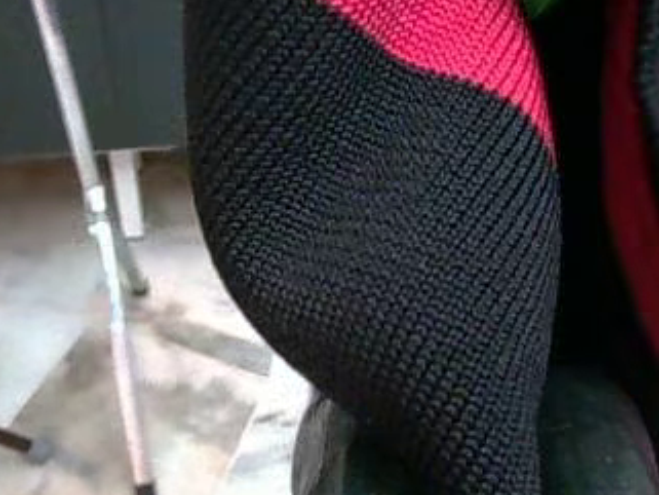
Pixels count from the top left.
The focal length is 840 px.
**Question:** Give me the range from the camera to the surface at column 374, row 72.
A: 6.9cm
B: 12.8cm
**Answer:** A

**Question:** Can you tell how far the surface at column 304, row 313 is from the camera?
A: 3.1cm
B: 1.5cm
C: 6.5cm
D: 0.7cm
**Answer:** C

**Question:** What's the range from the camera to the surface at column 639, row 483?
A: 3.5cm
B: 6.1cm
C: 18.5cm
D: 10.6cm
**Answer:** B

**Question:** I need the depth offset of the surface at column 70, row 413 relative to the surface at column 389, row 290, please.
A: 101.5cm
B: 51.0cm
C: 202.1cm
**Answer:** A

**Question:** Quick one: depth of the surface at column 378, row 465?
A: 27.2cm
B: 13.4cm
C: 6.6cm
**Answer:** C

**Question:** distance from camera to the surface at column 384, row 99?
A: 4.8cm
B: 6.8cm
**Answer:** B

